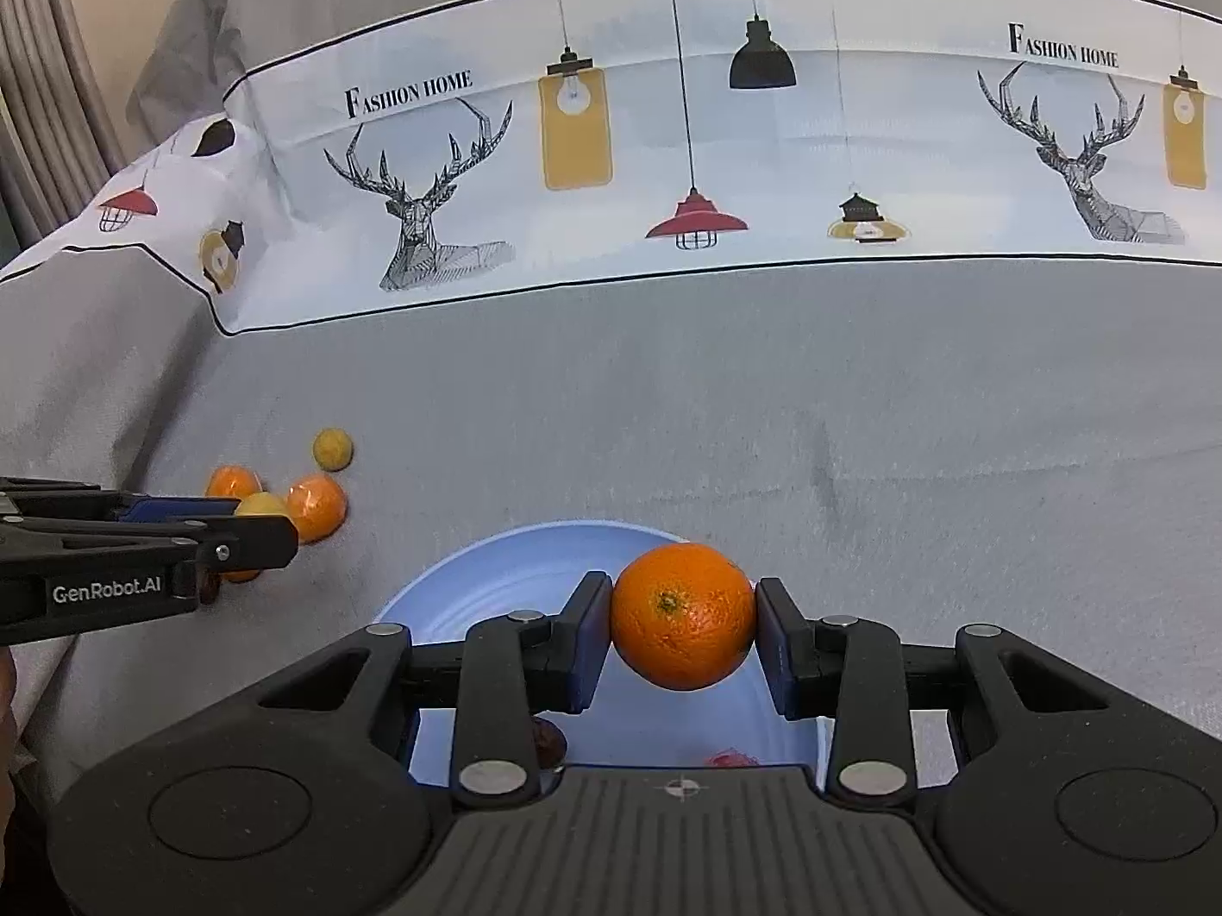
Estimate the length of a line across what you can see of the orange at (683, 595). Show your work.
Physical span ≈ 3.2 cm
Endpoints: (683, 542), (683, 691)
Span in the image = 691 − 542 = 149 px
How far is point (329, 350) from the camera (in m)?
0.46
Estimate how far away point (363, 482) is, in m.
0.36
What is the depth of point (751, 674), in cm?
24.9
